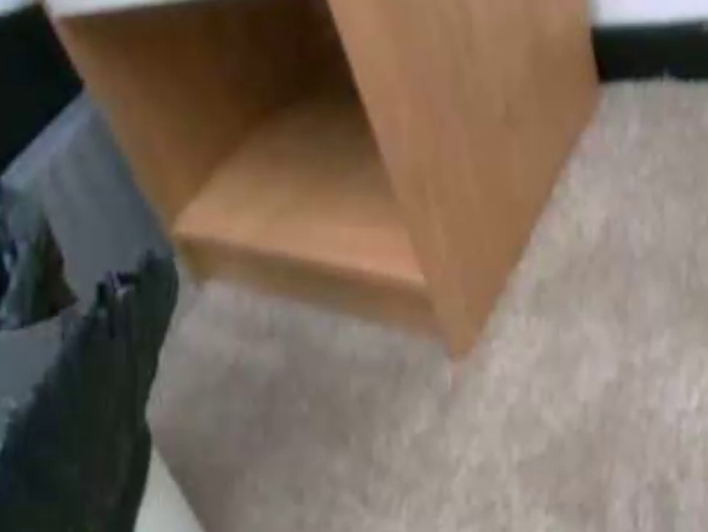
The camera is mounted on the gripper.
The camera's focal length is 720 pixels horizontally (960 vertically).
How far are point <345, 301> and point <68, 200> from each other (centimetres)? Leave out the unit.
34
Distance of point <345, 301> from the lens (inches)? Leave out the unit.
28
